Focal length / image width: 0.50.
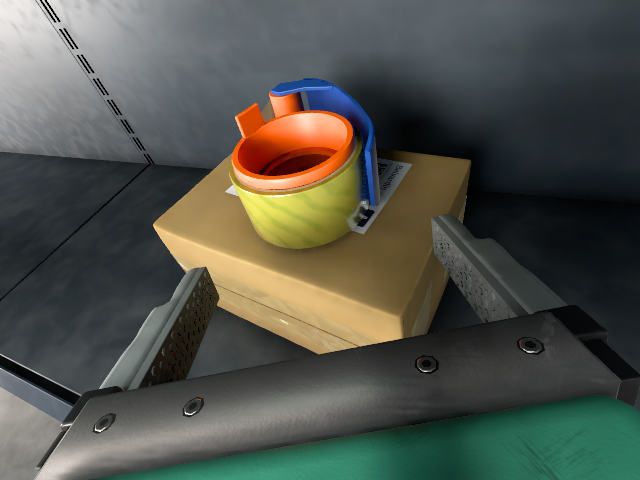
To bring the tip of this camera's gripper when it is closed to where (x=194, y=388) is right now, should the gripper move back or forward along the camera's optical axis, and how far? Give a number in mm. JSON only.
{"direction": "back", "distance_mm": 88}

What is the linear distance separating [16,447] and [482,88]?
7.430 ft

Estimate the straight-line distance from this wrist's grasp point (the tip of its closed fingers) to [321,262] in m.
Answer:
0.040

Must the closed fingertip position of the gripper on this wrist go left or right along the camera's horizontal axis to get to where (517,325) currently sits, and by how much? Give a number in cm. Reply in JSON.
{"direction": "right", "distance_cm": 4.2}

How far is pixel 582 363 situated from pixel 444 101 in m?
0.317

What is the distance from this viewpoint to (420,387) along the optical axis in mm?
63

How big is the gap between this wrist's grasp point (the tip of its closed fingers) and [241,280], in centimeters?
10.3

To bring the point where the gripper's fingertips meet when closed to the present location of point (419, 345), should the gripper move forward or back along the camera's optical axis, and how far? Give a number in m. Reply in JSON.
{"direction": "back", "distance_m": 0.092}

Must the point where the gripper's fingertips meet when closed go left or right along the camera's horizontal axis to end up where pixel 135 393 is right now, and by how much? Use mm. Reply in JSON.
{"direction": "left", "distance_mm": 44}

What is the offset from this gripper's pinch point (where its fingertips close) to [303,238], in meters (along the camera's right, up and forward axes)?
(-0.010, 0.011, 0.040)

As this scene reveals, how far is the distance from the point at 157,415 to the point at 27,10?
60.3 centimetres

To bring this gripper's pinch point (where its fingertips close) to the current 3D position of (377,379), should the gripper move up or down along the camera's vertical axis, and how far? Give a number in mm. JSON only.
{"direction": "down", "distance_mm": 19}

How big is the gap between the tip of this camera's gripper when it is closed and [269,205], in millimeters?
47

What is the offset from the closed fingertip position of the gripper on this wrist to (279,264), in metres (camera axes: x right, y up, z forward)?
(-0.026, -0.006, 0.046)

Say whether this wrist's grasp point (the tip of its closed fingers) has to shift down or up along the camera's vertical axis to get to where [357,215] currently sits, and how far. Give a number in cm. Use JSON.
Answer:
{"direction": "up", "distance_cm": 2.5}

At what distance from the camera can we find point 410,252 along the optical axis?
0.197m

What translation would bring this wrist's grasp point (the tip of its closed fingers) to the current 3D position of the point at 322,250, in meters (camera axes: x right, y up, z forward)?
(0.002, 0.003, 0.047)

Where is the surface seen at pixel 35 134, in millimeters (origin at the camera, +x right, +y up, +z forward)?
(-565, 210, 658)

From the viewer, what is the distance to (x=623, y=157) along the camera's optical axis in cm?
30.4

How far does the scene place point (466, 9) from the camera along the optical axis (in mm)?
266
